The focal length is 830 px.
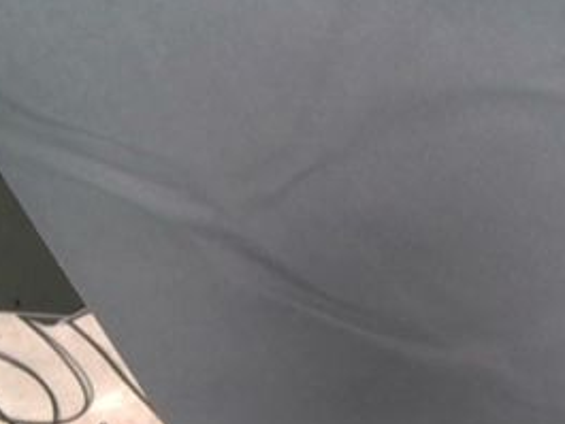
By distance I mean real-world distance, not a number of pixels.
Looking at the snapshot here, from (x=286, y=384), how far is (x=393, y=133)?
0.10 m

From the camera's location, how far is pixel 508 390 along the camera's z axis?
293 mm

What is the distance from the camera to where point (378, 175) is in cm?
27.5

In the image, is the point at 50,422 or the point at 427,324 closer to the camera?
the point at 427,324

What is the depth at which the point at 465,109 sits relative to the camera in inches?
10.38

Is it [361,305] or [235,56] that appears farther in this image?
[361,305]

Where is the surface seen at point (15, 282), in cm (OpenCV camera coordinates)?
(-30.9, 8.5, 99.0)

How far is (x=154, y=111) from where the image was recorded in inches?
10.95

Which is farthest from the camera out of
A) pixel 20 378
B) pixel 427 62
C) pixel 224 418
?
pixel 20 378

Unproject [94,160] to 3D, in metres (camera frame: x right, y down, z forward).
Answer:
(-0.062, -0.016, 0.286)

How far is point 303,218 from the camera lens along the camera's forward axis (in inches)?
11.13

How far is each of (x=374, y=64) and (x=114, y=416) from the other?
51.39 inches

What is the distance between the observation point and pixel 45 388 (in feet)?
4.79

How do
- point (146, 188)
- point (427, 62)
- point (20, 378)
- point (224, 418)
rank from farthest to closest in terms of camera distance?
point (20, 378)
point (224, 418)
point (146, 188)
point (427, 62)

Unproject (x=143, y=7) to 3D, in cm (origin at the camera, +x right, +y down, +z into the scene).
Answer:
(-4.2, -6.1, 26.8)

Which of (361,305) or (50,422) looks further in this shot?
(50,422)

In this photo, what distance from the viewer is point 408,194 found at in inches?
10.82

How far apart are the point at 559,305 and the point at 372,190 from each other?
7.8 centimetres

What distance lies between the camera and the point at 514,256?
10.89 inches

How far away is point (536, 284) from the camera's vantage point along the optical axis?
278mm

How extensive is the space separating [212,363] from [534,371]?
0.12 metres

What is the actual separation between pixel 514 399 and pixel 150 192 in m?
0.15

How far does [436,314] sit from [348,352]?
1.38 inches
